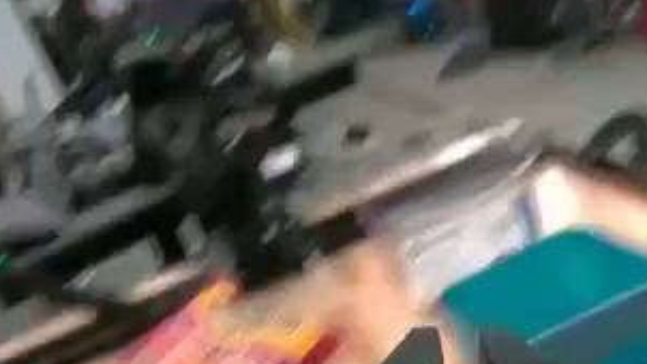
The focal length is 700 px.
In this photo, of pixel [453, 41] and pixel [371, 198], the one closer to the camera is pixel [371, 198].
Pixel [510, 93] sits 3976 millimetres from the camera.
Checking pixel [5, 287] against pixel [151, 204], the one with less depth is pixel [5, 287].
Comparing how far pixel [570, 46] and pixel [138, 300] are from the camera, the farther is pixel [570, 46].
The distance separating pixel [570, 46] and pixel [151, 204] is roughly 3778 millimetres.
